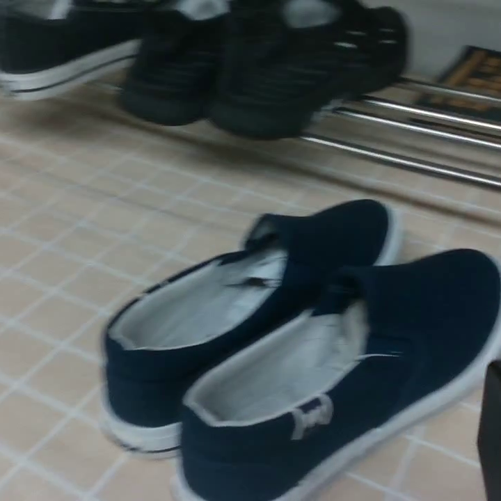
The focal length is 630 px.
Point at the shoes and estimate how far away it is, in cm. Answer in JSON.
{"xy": [307, 326], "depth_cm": 37.4}
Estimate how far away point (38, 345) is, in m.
0.435
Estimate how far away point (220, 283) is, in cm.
41.8
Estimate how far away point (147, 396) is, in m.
0.341
